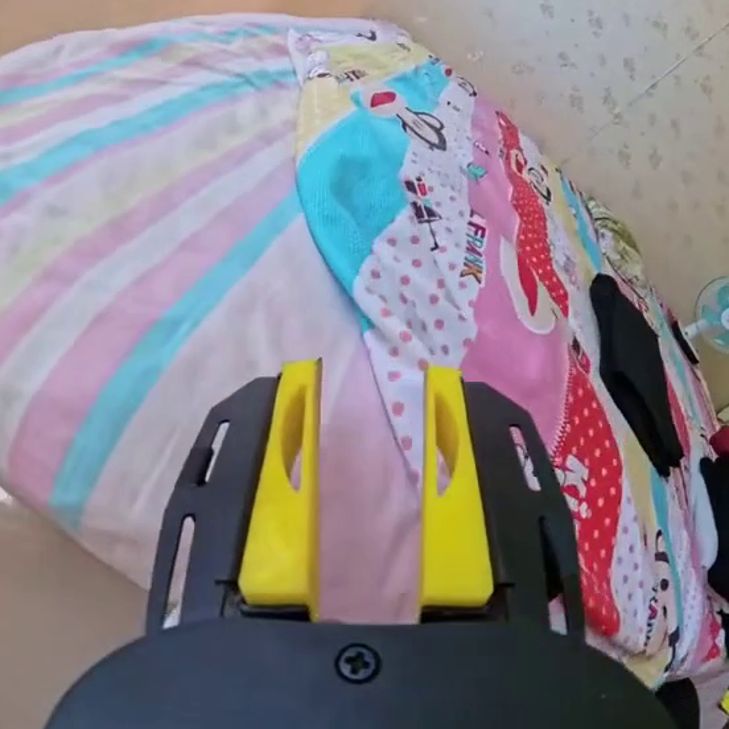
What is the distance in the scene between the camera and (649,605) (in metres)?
0.311

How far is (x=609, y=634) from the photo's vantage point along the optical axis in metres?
0.258

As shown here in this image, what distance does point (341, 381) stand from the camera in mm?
239

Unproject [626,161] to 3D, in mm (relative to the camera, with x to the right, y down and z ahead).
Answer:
(1059, -832, 1152)

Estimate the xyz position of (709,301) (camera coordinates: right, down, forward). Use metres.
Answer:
(1.534, -0.286, 1.206)

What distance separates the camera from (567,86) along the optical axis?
1.044 metres

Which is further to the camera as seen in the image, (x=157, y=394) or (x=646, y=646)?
(x=646, y=646)

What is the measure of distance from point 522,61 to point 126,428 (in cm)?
161.8

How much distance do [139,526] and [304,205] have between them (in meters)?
0.262

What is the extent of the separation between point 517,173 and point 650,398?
1.998ft

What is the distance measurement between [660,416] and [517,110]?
1283mm

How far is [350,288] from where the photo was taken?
0.901 feet

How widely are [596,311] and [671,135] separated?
1.184m

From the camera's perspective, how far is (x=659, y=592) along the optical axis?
33.6cm

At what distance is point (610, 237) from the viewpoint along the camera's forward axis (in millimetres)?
1144

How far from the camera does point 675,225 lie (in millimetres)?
1232

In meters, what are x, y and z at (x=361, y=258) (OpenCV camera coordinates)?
(-0.003, -0.086, 0.296)

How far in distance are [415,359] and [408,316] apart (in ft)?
0.135

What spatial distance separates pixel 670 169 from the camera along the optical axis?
42.88 inches
